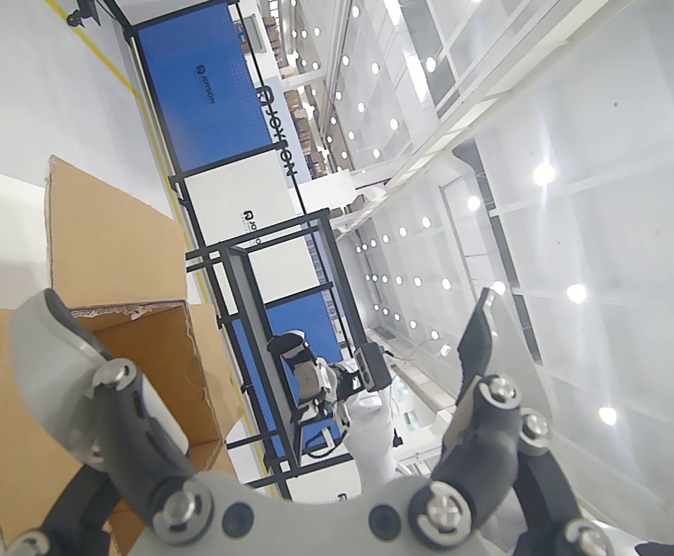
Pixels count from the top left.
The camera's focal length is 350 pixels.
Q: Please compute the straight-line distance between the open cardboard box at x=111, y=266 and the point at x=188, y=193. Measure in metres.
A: 3.12
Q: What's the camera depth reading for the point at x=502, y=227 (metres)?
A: 5.27
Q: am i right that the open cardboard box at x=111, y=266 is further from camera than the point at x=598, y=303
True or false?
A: false
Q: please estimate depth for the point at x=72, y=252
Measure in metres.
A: 0.26
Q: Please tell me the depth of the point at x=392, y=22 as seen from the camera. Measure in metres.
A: 4.77
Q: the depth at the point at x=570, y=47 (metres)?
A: 4.01
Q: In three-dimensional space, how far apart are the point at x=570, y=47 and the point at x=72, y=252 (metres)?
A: 5.48
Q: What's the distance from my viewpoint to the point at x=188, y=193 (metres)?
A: 3.11
